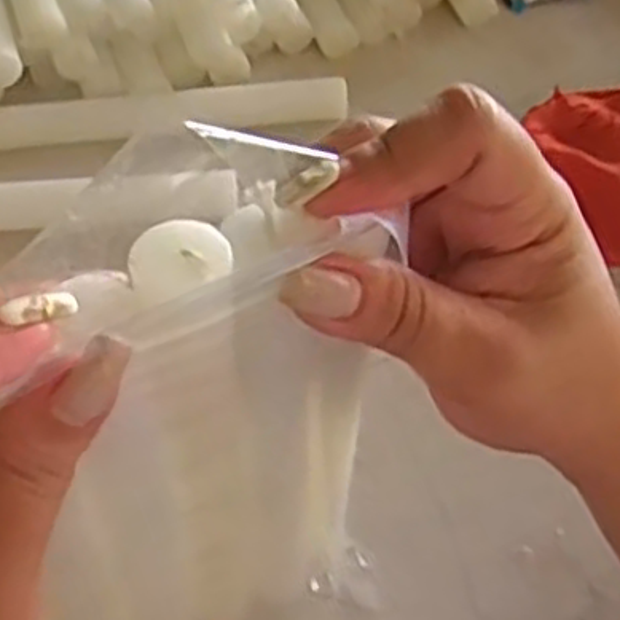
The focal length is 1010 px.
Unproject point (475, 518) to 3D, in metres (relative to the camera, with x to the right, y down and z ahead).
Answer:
(0.068, 0.085, 0.410)

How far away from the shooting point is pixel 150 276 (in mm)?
216

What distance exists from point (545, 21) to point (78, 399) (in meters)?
0.484

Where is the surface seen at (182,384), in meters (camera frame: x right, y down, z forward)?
(-0.031, 0.018, 0.250)

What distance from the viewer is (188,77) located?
545 mm

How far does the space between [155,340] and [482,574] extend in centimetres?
22.2

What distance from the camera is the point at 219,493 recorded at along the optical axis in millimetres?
291

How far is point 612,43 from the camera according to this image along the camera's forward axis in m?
0.604

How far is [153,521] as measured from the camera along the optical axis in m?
0.286

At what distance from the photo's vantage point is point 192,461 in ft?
0.901

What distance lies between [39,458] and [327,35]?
1.392 ft

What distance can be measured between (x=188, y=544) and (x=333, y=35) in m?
0.360

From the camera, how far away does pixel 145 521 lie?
0.284 meters

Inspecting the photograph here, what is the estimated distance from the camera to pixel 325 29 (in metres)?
0.580

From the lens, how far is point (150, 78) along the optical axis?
21.30 inches

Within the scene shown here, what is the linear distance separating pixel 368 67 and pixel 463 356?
14.36 inches

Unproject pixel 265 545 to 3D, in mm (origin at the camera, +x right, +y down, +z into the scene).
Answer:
(-15, 78, 336)
